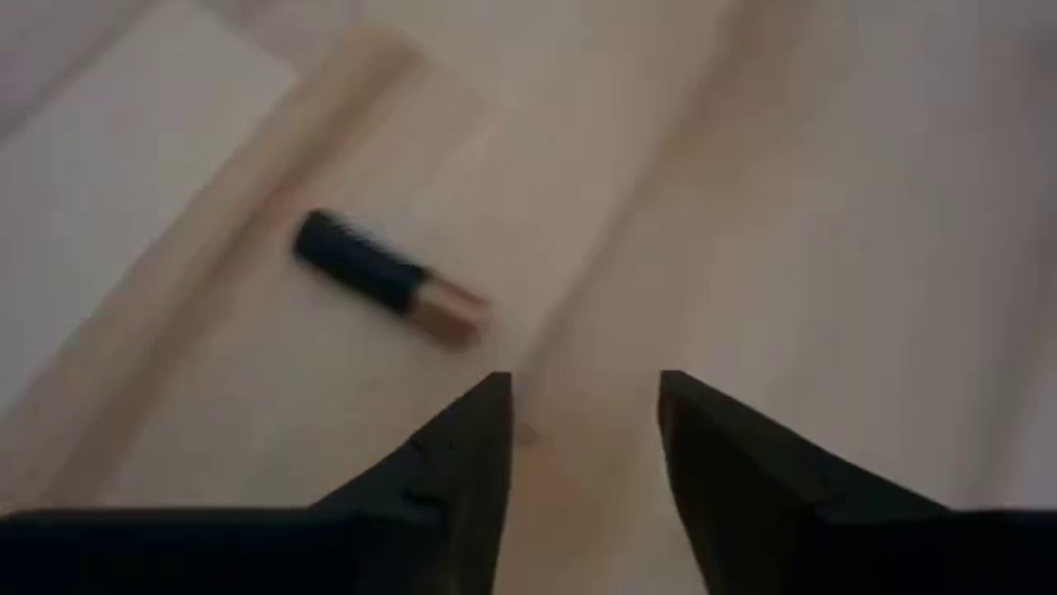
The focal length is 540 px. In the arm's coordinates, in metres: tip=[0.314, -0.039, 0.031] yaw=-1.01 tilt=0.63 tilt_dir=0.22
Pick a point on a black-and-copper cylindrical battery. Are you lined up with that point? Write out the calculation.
Black-and-copper cylindrical battery: at (369, 270)
Going straight down, the gripper lands at: (543, 404)
Gap right in the image ≈ -0.045 m
Gap up in the image ≈ 0.030 m
Image right, in the arm's axes = (cos(yaw), sin(yaw)) = (cos(-1.01), sin(-1.01)) = (0.532, -0.847)
Image up, in the arm's axes = (-sin(yaw), cos(yaw)) = (0.847, 0.532)
Move = gap right × image right + gap up × image up = -0.045 × (0.532, -0.847) + 0.030 × (0.847, 0.532) = (0.001, 0.054) m
New position = tip + move = (0.314, -0.039) + (0.001, 0.054) = (0.315, 0.015) m
Distance to move = √(0.001² + 0.054²) = 0.054 m
Lined up (within 0.02 m)? 0.054 ≥ 0.02, so no
